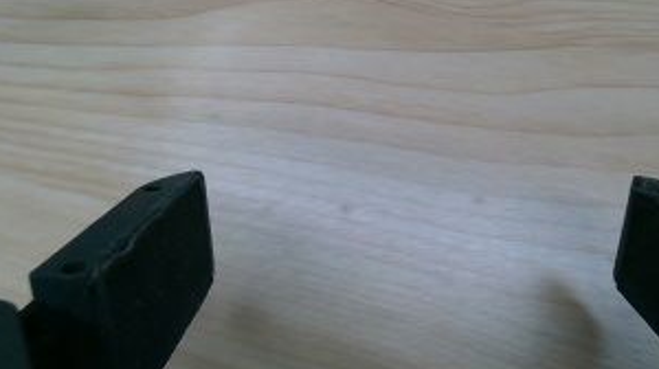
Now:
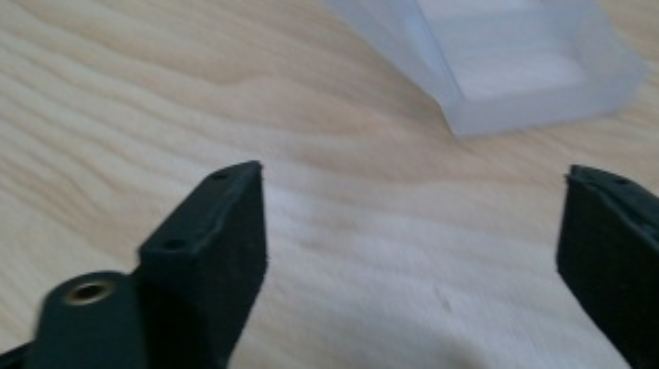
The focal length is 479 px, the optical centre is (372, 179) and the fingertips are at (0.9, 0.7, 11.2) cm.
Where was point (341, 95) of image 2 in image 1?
out of view
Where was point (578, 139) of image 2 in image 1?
out of view
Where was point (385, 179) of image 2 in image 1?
[158, 18]
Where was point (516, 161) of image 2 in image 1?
out of view
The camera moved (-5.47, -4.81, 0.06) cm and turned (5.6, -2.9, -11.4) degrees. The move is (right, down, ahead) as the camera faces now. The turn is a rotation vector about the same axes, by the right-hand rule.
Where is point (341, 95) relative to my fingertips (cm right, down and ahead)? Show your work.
Match in image 1: out of view, so can't triangulate
Depth ~ 18.0 cm
Right of the camera = (x - centre x) * depth / focal length = (341 - 372) * 18.0 / 479 = -1.2 cm
Down from the camera = (y - centre y) * depth / focal length = (95 - 179) * 18.0 / 479 = -3.2 cm
Offset = (right, down, depth) - fingertips = (-1.2, -3.2, 18.0) - (0.9, 0.7, 11.2) = (-2.1, -3.9, 6.8) cm
Between the fingers? no
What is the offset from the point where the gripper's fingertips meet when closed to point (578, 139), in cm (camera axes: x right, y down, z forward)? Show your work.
Match in image 1: out of view, so can't triangulate
Depth ~ 17.5 cm
Right of the camera = (x - centre x) * depth / focal length = (578 - 372) * 17.5 / 479 = 7.5 cm
Down from the camera = (y - centre y) * depth / focal length = (139 - 179) * 17.5 / 479 = -1.5 cm
Offset = (right, down, depth) - fingertips = (7.5, -1.5, 17.5) - (0.9, 0.7, 11.2) = (6.6, -2.2, 6.3) cm
Between the fingers? no
